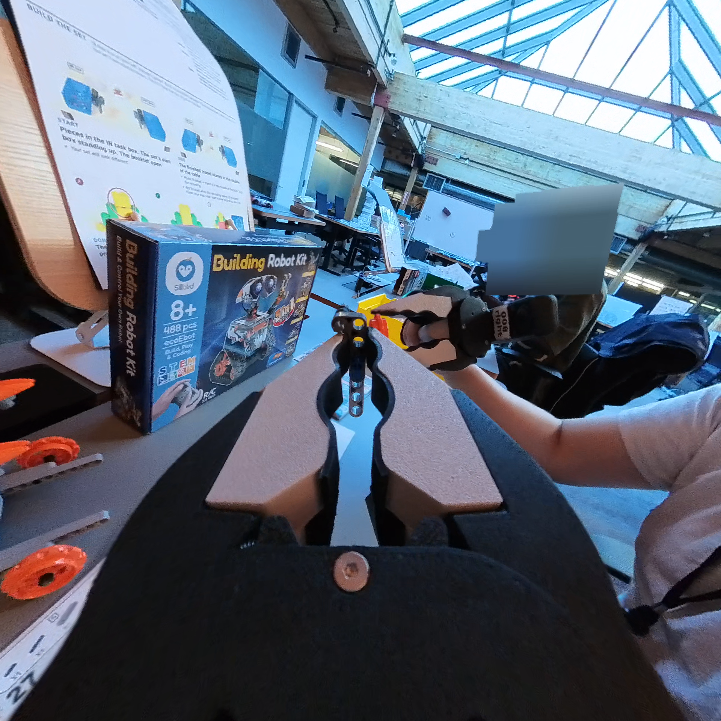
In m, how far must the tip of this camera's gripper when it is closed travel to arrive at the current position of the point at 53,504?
0.32

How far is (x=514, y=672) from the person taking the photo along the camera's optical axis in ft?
0.13

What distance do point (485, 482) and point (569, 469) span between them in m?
0.51

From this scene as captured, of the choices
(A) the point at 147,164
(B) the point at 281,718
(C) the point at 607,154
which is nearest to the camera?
(B) the point at 281,718

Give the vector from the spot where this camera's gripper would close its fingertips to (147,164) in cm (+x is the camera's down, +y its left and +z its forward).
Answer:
(-21.6, 25.0, 20.3)

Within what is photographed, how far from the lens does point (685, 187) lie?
4777 mm

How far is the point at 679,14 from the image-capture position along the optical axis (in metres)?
4.34

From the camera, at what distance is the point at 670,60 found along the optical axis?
4676 mm

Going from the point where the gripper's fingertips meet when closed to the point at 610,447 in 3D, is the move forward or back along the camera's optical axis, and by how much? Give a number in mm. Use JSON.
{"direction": "forward", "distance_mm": 271}

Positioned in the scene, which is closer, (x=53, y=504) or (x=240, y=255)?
(x=53, y=504)

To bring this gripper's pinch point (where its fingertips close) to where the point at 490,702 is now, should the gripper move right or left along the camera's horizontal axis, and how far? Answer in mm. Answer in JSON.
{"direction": "right", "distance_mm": 17}

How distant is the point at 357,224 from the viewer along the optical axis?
496.5 cm

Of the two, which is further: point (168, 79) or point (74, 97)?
point (168, 79)

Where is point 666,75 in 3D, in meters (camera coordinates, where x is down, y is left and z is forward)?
(-4.496, -4.822, 4.768)

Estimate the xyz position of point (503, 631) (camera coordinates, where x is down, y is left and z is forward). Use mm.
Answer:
(39, -21, 43)

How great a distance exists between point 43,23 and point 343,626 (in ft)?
1.56

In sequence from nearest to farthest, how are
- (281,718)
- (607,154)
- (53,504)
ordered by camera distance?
(281,718) < (53,504) < (607,154)

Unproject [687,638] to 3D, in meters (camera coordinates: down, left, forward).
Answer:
(0.274, -0.321, 0.297)

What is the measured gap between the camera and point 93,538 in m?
0.25

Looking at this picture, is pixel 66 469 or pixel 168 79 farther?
pixel 168 79

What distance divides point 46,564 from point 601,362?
158.3cm

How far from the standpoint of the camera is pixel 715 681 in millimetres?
263

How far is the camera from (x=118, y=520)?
266 mm

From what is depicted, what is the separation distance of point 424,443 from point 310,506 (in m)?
0.03

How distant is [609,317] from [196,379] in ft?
15.59

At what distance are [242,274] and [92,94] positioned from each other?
20.9 cm

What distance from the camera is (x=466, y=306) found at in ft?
1.18
